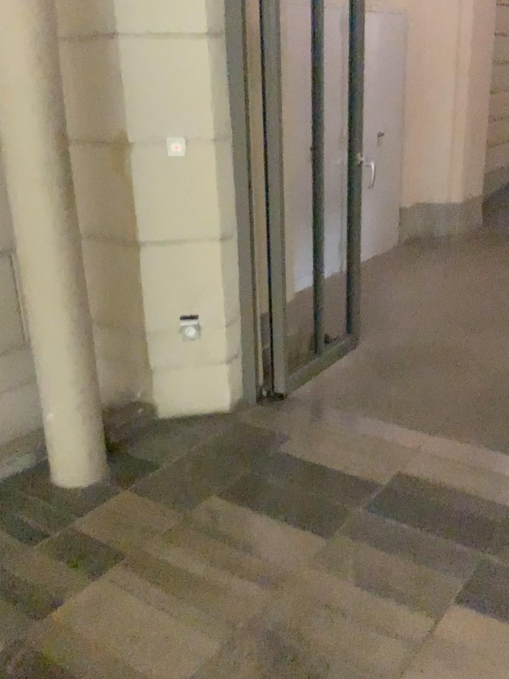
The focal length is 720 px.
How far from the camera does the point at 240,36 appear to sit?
2.91m

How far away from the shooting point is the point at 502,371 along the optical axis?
3685 millimetres

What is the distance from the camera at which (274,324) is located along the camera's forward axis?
11.8ft

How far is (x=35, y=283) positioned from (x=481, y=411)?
2.02 meters

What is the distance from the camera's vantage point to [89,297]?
128 inches

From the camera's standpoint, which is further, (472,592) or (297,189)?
(297,189)

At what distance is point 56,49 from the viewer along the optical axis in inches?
96.4

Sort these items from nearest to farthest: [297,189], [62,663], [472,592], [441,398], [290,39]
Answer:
1. [62,663]
2. [472,592]
3. [441,398]
4. [297,189]
5. [290,39]

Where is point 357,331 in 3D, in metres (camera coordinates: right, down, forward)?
(0.63, -0.05, 4.33)

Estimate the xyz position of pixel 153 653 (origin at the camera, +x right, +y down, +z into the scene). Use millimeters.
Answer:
(-275, 856, 1980)

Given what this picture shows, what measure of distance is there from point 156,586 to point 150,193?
60.4 inches

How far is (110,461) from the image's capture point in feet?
9.71

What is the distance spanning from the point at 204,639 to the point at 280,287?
199 centimetres

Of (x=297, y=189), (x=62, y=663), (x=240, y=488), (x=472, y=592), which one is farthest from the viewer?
(x=297, y=189)

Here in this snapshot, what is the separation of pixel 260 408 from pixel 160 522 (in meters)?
0.97

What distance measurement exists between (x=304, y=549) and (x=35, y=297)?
4.14 ft

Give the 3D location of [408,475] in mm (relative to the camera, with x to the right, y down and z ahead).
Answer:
(597, 527, 2777)

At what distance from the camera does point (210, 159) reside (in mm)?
2977

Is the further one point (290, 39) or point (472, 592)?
point (290, 39)

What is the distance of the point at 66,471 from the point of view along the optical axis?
2759 mm

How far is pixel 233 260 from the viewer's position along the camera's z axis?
317 centimetres

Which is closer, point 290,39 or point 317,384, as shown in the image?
point 317,384

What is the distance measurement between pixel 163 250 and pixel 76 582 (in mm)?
1379
